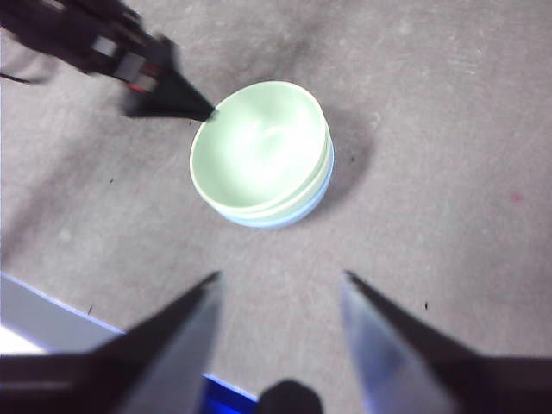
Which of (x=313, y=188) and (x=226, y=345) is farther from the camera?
(x=226, y=345)

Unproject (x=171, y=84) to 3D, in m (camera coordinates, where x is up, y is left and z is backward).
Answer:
(0.105, 0.097, -0.339)

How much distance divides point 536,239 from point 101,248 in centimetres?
45.1

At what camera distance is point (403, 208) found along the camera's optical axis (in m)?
0.387

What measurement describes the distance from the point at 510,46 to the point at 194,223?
0.399 metres

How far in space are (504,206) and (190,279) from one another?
0.319 m

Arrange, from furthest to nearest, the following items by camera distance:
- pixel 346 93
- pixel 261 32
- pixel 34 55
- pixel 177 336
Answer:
1. pixel 34 55
2. pixel 261 32
3. pixel 346 93
4. pixel 177 336

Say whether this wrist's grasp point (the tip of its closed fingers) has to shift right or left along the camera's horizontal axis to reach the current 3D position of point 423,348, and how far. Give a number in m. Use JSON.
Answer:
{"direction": "right", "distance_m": 0.030}

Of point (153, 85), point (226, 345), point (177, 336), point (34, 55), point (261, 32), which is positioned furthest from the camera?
point (34, 55)

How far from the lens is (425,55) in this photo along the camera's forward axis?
1.471ft

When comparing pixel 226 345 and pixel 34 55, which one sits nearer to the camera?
pixel 226 345

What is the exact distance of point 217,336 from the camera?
38.4cm

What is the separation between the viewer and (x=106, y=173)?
49.8cm

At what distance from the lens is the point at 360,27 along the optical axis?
0.490m

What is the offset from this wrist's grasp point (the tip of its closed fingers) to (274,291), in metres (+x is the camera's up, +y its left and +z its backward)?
(-0.060, 0.008, -0.254)

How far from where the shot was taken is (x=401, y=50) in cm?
46.0

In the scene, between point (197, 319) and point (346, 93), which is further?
point (346, 93)

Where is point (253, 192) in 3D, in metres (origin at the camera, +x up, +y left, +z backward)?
(0.014, 0.032, -0.412)

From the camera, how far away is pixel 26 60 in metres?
0.635

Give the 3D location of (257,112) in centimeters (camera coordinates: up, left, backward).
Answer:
(9.8, 2.7, -40.8)

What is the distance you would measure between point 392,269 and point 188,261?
0.213 m

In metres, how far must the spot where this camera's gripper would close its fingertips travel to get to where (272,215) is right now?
0.211

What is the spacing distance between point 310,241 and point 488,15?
0.336m

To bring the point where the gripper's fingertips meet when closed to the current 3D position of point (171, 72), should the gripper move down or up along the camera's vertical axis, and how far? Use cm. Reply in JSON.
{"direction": "up", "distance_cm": 14.1}

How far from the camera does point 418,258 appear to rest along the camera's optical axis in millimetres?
365

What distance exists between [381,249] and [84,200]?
367 mm

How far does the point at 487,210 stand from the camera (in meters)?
0.366
